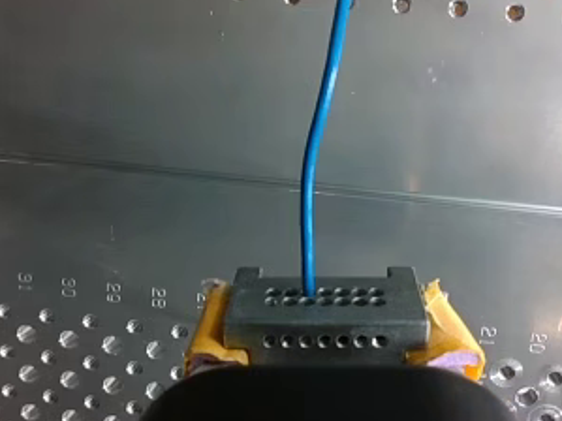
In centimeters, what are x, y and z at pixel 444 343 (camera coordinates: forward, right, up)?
(11.2, 3.3, -2.7)

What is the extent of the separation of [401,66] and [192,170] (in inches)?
3.58

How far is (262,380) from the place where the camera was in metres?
0.075

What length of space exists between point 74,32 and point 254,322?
161 mm

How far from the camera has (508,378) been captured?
0.230 m

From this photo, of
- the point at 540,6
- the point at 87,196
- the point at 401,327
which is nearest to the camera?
the point at 401,327

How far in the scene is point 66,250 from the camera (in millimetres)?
248

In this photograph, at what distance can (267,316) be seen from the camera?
0.117m

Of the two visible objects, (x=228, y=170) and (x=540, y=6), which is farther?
(x=228, y=170)

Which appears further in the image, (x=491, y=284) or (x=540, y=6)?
(x=491, y=284)

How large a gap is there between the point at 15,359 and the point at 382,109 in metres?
0.198

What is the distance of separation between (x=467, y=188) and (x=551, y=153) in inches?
1.30

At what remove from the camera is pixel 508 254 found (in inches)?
8.61

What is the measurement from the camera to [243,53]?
21.8 centimetres

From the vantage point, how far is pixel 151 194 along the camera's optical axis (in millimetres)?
237

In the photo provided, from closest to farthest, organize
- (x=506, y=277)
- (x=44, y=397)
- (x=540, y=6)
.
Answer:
1. (x=540, y=6)
2. (x=506, y=277)
3. (x=44, y=397)

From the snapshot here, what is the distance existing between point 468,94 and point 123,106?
13.4 centimetres

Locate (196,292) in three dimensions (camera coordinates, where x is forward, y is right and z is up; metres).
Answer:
(0.243, -0.036, -0.035)

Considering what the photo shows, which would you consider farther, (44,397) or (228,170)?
(44,397)

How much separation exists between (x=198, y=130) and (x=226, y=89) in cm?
2.0

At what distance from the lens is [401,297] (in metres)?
0.120

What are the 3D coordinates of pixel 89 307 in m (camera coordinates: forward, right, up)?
(0.253, -0.084, -0.042)

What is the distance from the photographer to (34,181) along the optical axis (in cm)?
24.3
